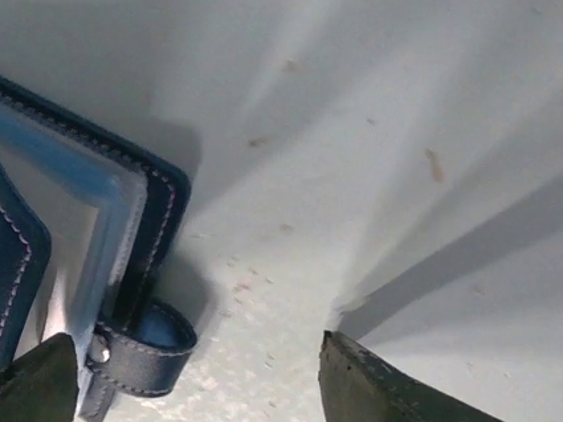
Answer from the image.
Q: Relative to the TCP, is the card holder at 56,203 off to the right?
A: nope
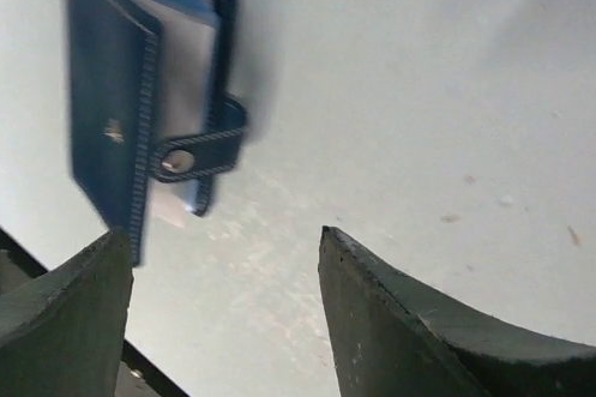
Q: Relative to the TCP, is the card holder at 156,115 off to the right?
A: nope
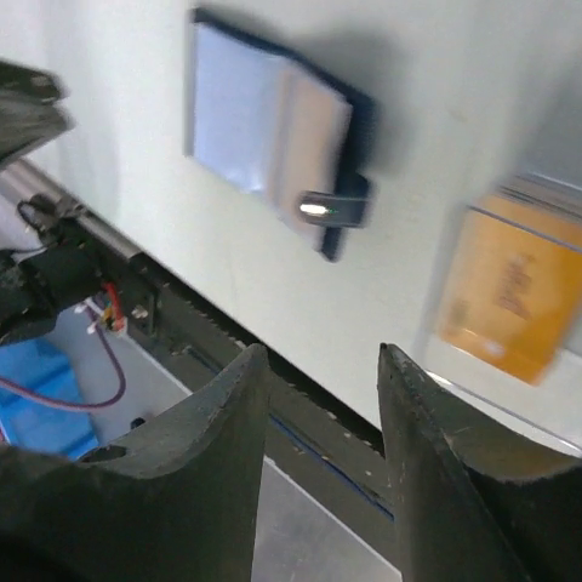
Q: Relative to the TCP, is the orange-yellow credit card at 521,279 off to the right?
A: yep
